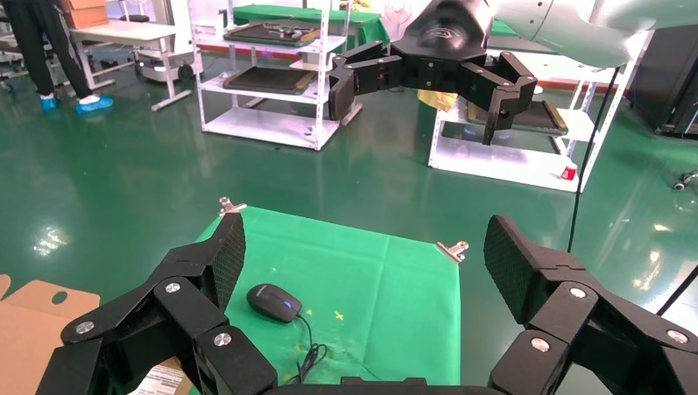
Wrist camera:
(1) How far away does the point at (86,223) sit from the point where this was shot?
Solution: About 1.79 metres
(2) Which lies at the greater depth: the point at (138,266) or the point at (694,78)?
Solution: The point at (694,78)
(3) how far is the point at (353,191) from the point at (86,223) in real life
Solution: About 1.33 metres
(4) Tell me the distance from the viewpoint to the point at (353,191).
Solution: About 2.14 metres
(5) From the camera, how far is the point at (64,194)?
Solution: About 1.97 metres
